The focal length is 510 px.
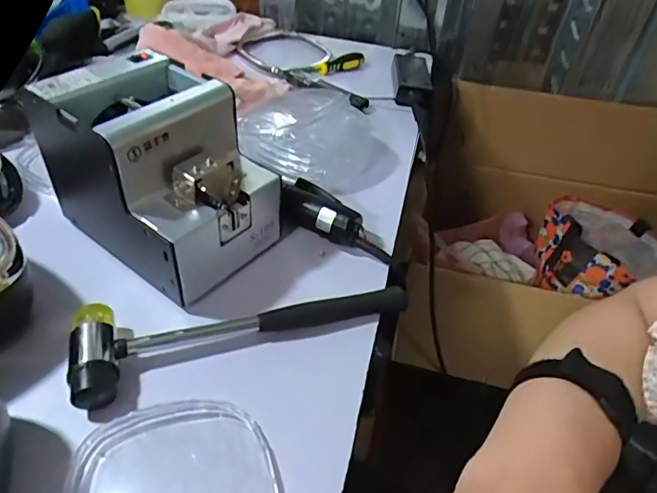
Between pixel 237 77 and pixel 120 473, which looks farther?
pixel 237 77

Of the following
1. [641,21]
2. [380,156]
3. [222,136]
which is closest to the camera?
[222,136]

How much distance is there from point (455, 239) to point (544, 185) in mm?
212

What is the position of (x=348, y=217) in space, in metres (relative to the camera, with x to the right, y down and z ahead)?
(0.020, -0.028, 0.496)

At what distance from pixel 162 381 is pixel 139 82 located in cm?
26.8

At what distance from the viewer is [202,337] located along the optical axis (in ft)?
1.331

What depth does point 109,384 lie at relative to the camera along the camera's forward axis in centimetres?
36.7

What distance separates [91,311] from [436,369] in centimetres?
49.8

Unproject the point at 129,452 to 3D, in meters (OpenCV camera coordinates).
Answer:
(-0.135, 0.140, 0.345)

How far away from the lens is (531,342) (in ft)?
2.492

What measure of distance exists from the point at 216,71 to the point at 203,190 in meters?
0.362

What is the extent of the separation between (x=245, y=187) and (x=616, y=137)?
77.2 centimetres

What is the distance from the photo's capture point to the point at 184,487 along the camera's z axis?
13.10 inches

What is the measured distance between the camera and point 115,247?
46.9 cm

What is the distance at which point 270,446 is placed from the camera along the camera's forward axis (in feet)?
1.175

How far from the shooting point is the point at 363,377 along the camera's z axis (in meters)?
0.401

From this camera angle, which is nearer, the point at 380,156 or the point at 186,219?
the point at 186,219

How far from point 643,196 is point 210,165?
2.822 ft

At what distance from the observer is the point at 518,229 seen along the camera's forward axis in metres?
0.952

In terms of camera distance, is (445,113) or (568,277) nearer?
(568,277)

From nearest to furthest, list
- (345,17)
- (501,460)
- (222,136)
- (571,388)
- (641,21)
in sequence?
(501,460) < (571,388) < (222,136) < (641,21) < (345,17)

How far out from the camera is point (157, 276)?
1.445 feet

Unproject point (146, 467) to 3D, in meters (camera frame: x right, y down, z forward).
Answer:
(-0.122, 0.148, 0.339)
